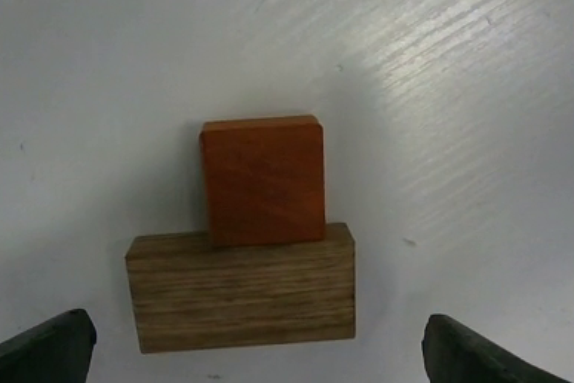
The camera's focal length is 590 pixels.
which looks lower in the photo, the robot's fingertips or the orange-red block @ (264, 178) the robot's fingertips
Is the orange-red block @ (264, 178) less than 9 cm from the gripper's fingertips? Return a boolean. true
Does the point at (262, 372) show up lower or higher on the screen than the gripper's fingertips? lower
